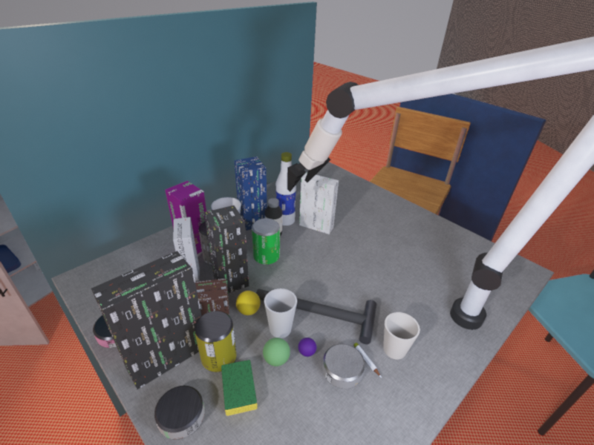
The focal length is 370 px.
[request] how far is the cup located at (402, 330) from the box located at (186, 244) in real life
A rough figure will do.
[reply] About 518 millimeters apart.
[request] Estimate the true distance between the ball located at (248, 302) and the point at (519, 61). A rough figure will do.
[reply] roughly 682 millimeters
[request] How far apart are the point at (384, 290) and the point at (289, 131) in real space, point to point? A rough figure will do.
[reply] roughly 778 millimeters
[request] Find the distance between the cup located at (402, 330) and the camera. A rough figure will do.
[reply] It's about 812 millimeters away.
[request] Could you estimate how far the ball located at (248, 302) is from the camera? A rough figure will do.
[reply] I'd say 844 millimeters.
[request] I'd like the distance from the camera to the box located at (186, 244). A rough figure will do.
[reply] The box located at (186, 244) sits about 842 millimeters away.
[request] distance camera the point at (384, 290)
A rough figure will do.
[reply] Roughly 955 millimeters from the viewpoint.
